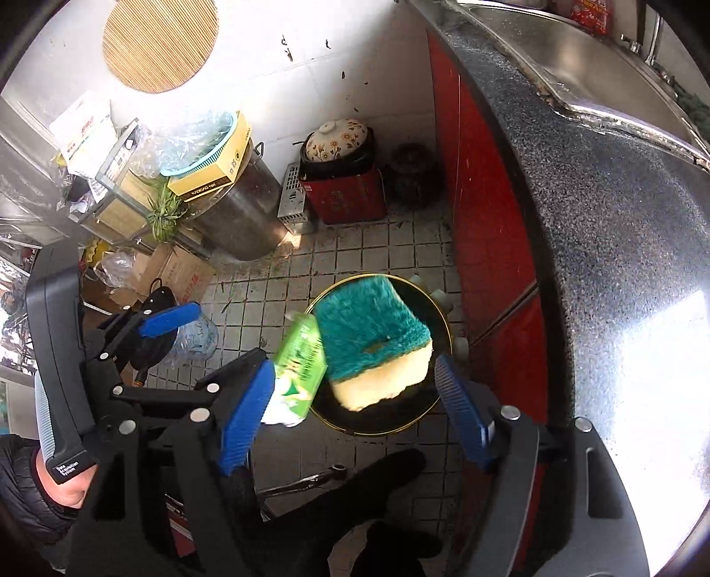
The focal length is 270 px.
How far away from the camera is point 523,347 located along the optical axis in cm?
24.4

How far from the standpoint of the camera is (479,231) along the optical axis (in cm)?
44.0

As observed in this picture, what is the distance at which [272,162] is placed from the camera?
3.489 ft

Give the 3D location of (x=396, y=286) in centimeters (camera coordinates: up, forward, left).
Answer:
(0.7, 42.4, -6.1)

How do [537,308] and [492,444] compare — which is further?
[537,308]

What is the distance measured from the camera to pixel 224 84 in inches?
25.80

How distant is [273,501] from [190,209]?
110.3 cm

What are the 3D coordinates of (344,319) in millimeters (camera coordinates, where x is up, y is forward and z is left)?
(-20, 188, 9)

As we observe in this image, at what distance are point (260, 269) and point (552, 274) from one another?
1122mm

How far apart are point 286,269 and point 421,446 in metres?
0.82

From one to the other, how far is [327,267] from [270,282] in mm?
250

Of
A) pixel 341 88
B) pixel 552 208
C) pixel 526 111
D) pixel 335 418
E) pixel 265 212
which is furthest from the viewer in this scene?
pixel 265 212

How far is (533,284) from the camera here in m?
0.21

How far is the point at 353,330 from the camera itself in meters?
0.18

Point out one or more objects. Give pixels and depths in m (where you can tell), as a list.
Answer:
- dark speckled counter (621, 221)
- packet (301, 368): 0.265 m
- sponge (377, 341): 0.165 m

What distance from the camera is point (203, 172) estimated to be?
0.68 m

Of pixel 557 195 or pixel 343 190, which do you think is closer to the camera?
pixel 557 195

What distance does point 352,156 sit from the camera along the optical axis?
77.5 centimetres
